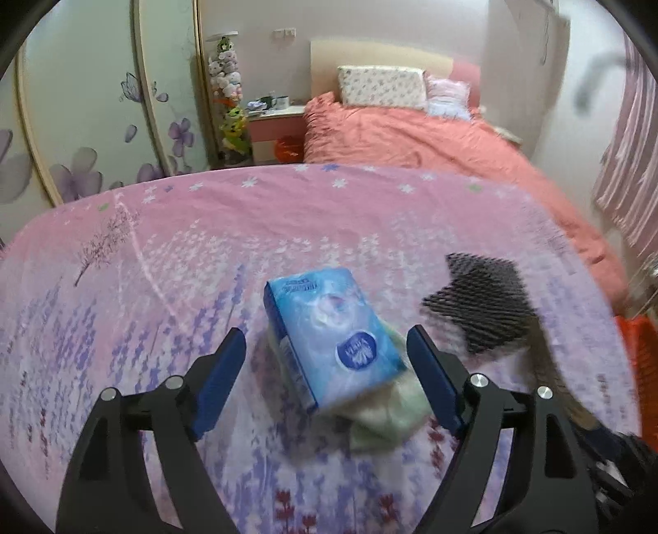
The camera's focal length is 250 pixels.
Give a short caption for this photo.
Gripper over items in a bedroom

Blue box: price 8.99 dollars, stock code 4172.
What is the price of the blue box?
The blue box costs 8.99 dollars.

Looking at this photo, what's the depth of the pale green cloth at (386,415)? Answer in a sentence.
The depth of the pale green cloth at (386,415) is 0.107 m.

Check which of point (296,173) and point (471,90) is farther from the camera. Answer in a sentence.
From the camera's viewpoint, the farther of point (296,173) and point (471,90) is point (471,90).

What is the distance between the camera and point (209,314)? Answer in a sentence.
The camera sees point (209,314) at a depth of 0.163 m.

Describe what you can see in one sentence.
Your open gripper is over a pink and purple floral surface holding a blue box, a pale green cloth and a dark textured cloth, with a bed, a nightstand and butterfly-decorated panels behind.

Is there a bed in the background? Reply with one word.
Yes

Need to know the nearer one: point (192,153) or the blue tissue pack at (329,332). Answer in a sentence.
In the comparison between point (192,153) and the blue tissue pack at (329,332), the closer to the camera is the blue tissue pack at (329,332).

